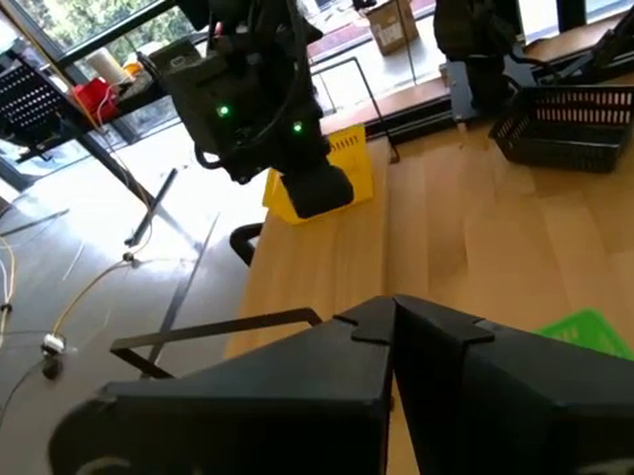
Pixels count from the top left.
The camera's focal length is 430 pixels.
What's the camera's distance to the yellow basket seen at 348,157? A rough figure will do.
0.6 meters.
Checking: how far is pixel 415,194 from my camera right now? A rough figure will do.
0.6 meters.
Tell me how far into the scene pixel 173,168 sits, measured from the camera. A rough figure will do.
3.0 meters.
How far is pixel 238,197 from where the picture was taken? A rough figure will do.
2.4 meters.
